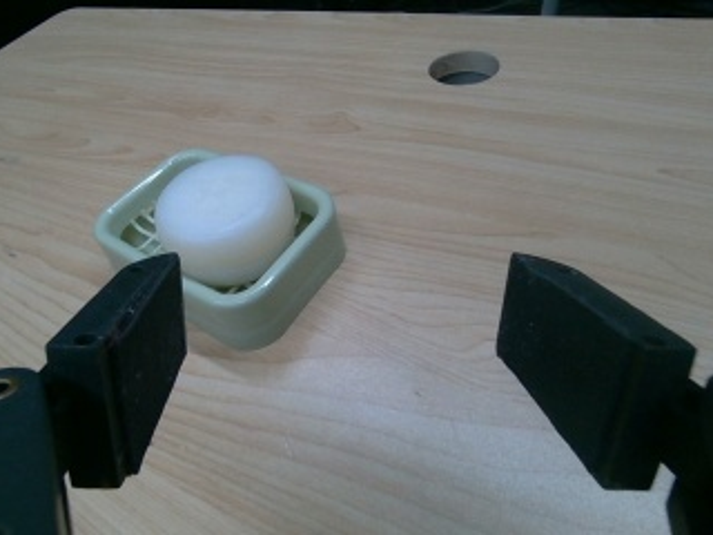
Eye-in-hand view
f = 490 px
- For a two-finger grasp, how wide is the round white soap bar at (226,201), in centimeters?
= 6.3
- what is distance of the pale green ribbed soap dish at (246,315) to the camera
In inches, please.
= 8.4
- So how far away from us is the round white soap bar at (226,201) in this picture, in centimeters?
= 22.0
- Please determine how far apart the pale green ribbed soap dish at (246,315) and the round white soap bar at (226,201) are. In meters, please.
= 0.052
